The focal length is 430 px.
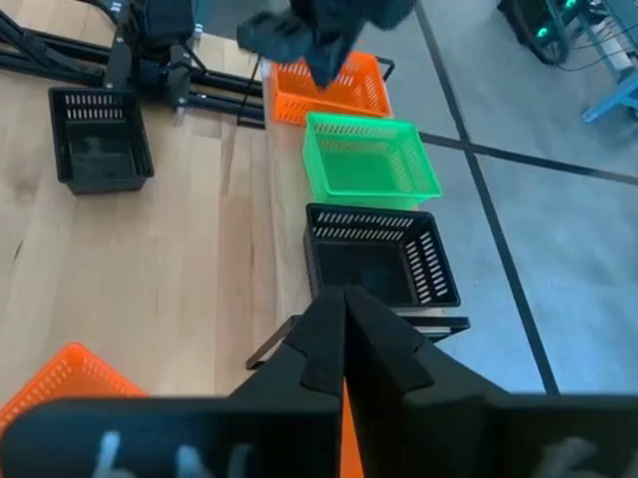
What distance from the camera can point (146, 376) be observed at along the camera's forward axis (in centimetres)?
48.8

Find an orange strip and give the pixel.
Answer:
(348, 430)

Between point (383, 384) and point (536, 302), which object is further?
point (536, 302)

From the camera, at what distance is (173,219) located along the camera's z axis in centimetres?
59.6

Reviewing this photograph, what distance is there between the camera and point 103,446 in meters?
0.03

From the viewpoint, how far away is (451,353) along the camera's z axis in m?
1.64

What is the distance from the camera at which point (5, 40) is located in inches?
22.40

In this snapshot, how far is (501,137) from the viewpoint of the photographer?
246.5 centimetres

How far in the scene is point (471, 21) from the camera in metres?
3.03

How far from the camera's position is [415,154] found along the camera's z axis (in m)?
0.55

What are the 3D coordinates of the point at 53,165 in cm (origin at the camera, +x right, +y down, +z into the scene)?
(-36.4, -10.1, 56.5)

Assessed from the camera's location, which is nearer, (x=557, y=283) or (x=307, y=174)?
(x=307, y=174)

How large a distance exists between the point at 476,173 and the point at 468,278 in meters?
0.65

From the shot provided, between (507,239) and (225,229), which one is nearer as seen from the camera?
(225,229)

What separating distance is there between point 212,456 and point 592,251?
264.1 cm

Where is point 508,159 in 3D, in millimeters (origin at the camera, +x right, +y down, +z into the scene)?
(1038, -436, 2386)

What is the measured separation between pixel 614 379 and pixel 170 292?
206.5cm

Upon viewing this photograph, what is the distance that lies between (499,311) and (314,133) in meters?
1.60
